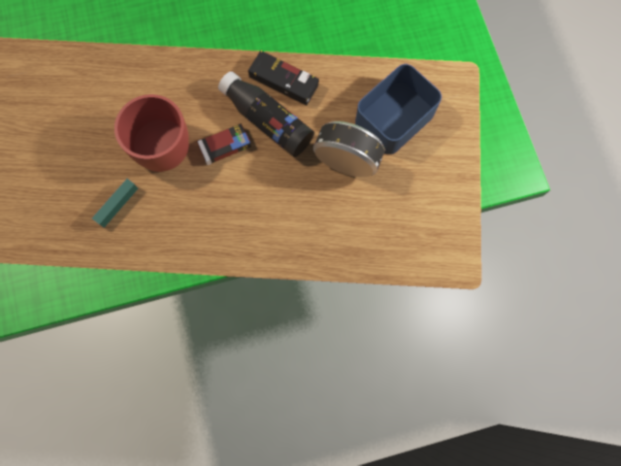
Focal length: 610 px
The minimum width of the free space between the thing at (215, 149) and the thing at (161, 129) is 1.0 cm.
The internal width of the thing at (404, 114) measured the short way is 6.9 cm.
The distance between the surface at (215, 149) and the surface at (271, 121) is 8.2 cm.
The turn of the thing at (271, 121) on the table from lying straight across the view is 41 deg.
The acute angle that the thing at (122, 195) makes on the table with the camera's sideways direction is 53 deg.
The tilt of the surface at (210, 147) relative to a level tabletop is 0 deg.
